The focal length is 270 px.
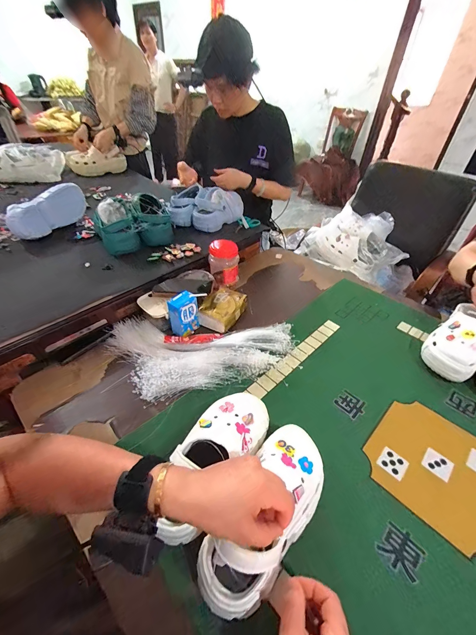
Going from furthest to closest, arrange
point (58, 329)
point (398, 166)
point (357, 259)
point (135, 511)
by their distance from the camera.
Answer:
point (398, 166)
point (357, 259)
point (58, 329)
point (135, 511)

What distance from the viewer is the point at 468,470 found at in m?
0.488

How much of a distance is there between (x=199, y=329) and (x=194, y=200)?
50.1 centimetres

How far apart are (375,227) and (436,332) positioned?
2.229 ft

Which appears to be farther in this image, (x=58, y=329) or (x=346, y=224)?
(x=346, y=224)

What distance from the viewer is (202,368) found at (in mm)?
625

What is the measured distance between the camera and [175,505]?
27.6 cm

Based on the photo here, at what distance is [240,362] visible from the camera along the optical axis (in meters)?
0.635

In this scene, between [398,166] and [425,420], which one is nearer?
[425,420]

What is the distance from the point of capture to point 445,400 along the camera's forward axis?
592 mm

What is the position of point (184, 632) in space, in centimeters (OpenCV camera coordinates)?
(-6.6, 38.9, 33.6)

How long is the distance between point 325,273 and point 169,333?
24.87 inches

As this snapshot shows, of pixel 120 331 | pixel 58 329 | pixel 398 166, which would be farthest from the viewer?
pixel 398 166

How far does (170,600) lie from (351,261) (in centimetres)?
108.1

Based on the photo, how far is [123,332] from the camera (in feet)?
2.346

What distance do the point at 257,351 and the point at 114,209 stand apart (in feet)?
2.073

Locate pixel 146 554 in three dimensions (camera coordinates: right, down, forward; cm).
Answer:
(-9.0, 23.2, 26.6)

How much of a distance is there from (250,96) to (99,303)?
3.080 ft

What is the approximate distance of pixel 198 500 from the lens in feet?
0.911

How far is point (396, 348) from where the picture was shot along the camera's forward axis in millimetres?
708

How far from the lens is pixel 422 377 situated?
0.638 meters

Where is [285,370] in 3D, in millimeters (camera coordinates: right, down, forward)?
(111, 125, 639)
